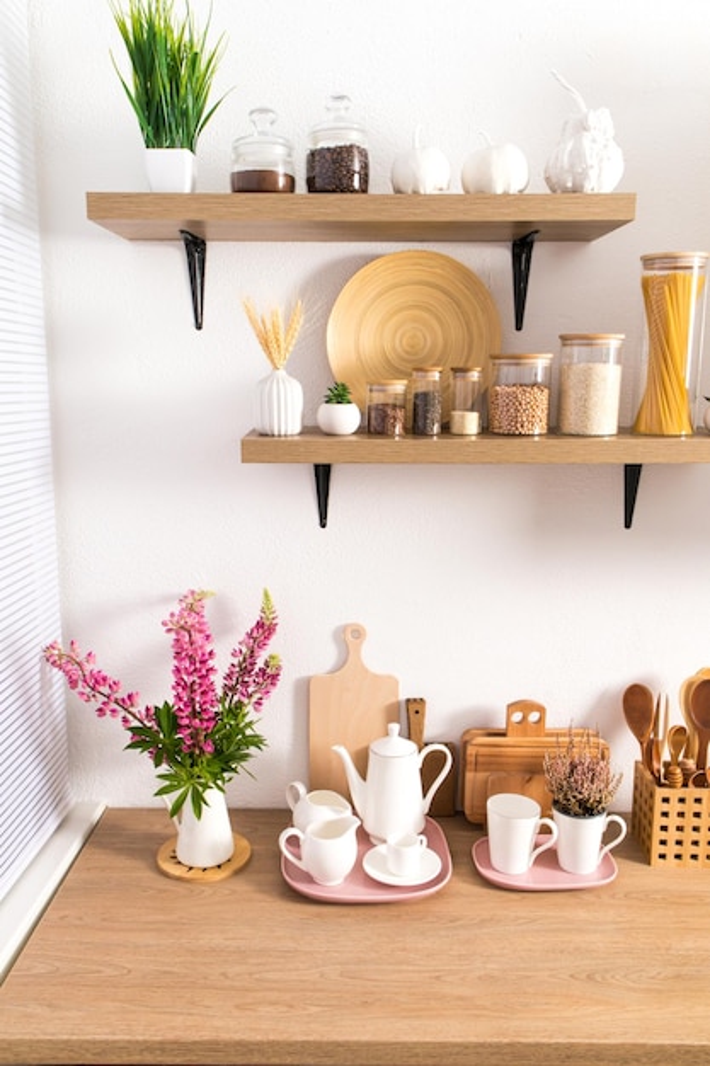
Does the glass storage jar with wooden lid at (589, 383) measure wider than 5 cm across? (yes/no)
yes

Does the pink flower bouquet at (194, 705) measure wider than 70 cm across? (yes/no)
no

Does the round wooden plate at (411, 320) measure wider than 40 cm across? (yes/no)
no

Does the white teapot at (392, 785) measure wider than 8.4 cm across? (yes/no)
yes

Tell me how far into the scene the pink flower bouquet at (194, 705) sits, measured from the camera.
approximately 197.3 cm

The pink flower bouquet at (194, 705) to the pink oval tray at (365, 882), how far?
approximately 36.2 cm

